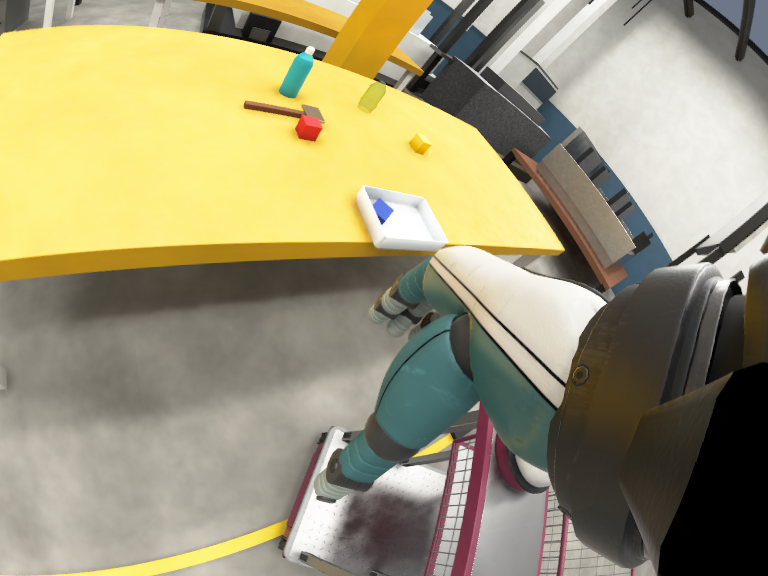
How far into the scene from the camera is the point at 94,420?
695 millimetres

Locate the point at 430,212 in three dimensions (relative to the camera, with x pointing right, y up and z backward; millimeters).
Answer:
(129, 209, -860)

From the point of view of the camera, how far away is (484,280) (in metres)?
0.092

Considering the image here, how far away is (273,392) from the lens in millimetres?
1161

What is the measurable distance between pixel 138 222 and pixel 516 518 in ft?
2.703

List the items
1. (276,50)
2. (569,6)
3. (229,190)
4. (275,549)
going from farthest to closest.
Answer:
(569,6) > (276,50) > (275,549) > (229,190)

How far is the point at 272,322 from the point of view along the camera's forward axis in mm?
1319

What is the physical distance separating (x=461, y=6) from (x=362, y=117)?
16.264ft

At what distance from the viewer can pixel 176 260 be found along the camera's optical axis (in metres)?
0.471

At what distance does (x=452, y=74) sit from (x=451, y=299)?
174.96 inches

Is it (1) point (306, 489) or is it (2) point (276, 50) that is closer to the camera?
(1) point (306, 489)

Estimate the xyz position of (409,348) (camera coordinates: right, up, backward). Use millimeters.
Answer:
(8, -18, -96)

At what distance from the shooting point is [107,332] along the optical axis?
866 millimetres

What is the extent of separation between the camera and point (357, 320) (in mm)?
1591

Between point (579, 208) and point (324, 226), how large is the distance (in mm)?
4111

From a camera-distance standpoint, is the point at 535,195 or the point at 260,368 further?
the point at 535,195

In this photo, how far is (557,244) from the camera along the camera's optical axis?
166.9 cm

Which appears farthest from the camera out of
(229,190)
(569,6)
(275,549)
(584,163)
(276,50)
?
(569,6)

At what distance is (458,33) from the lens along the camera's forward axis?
3.081m

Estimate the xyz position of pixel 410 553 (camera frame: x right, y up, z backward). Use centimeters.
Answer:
(10.1, -101.4, -92.0)

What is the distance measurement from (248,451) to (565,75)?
30.331 feet

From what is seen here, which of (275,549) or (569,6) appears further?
(569,6)

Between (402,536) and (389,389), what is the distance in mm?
1248
